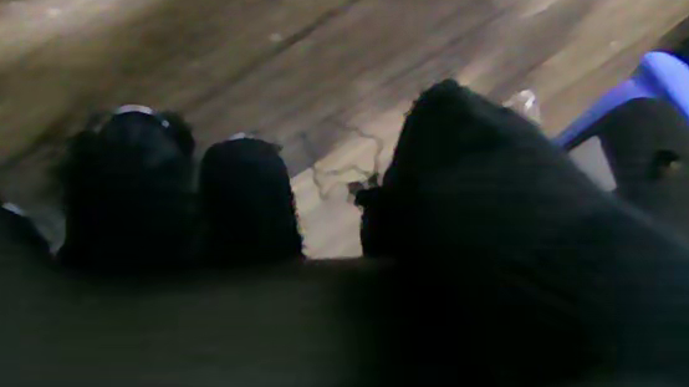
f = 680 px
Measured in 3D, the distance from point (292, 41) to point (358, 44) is 1.9 centimetres.
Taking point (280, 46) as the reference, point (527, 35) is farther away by 6.7 centimetres.
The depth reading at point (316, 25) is 11.8 centimetres.
